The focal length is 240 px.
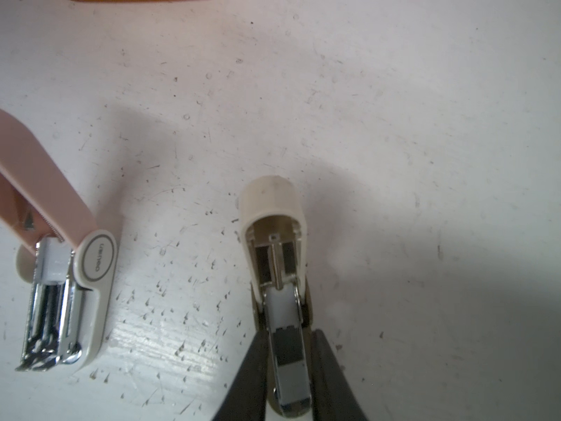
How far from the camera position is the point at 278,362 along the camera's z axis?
0.106 meters

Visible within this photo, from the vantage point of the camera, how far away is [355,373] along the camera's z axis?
12.9 cm

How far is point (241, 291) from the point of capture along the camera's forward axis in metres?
0.132

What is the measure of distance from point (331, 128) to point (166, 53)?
0.112m

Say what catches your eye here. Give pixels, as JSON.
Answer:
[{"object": "opened cream mini stapler", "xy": [275, 233]}]

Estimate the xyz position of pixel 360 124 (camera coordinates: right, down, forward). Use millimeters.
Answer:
(52, -52, 150)

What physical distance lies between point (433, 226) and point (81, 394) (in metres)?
0.209

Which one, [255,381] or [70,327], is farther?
[70,327]

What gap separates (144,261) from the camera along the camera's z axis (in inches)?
5.22

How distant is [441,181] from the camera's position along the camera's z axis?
147 mm

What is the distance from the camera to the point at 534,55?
6.50 inches

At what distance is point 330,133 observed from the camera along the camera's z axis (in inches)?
5.82

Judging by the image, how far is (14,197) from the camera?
0.312 ft

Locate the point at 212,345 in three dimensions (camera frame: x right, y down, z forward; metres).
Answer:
(-0.036, 0.067, 0.128)

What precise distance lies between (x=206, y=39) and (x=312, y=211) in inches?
4.90

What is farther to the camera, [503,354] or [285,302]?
[503,354]

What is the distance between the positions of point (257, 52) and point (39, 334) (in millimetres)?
180

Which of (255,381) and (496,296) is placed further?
(496,296)
